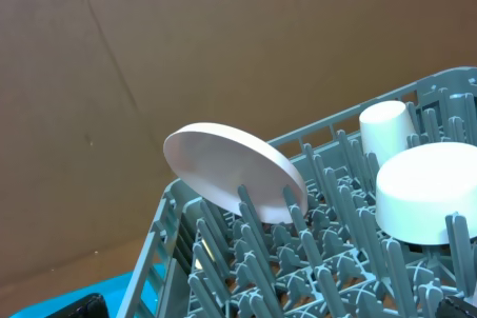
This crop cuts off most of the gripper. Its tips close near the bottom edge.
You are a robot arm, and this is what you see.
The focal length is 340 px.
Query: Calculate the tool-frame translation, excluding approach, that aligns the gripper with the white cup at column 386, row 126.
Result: Aligning the claw with the white cup at column 386, row 126 in the gripper frame takes 135 mm to the right and 30 mm down.
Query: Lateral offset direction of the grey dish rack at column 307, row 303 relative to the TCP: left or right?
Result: Should be right.
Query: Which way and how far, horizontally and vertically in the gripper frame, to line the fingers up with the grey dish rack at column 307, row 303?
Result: The gripper should go 35 mm to the right and 170 mm down.
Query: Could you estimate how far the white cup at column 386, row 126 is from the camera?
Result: Its depth is about 403 mm.
